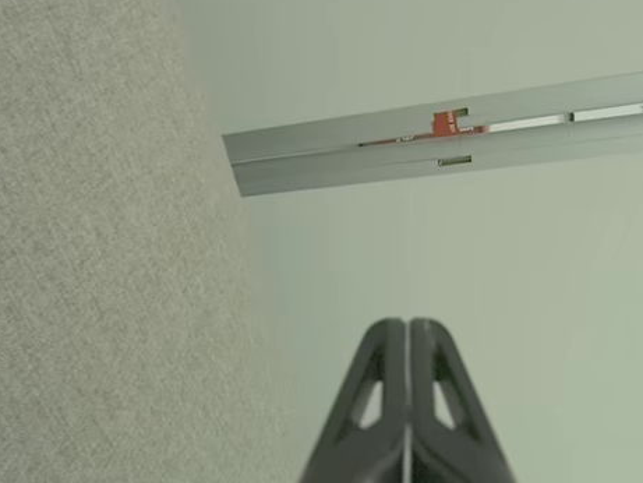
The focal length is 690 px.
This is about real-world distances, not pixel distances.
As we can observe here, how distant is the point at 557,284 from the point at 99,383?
0.601m

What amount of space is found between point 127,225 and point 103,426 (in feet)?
0.264

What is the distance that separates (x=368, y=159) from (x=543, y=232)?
7.99 inches

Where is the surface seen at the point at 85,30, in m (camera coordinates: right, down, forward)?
(-0.089, -0.080, 0.275)

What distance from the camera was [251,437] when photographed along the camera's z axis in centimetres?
37.1

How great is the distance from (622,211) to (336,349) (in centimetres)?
36.7

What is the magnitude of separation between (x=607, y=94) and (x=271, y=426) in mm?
462

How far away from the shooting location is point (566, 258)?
2.381ft

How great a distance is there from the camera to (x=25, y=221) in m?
0.224

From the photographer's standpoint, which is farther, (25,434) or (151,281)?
(151,281)

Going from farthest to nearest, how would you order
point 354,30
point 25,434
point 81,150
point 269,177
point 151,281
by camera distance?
point 269,177, point 354,30, point 151,281, point 81,150, point 25,434

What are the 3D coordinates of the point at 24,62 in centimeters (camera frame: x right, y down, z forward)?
(-9.6, -5.8, 23.6)

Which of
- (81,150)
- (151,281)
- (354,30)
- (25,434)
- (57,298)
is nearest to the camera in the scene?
(25,434)

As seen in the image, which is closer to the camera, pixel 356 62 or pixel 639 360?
pixel 356 62

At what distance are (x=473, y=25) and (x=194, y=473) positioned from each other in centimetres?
50.2

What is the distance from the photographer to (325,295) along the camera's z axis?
802 mm

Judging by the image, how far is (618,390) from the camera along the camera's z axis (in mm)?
783

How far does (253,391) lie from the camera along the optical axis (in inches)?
15.14

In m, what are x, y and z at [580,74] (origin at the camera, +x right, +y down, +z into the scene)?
(0.249, -0.160, 0.643)

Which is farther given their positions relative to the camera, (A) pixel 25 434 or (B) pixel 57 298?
(B) pixel 57 298

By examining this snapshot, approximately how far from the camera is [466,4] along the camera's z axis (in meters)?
0.638

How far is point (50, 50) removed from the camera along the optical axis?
250 mm

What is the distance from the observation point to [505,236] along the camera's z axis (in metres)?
0.729
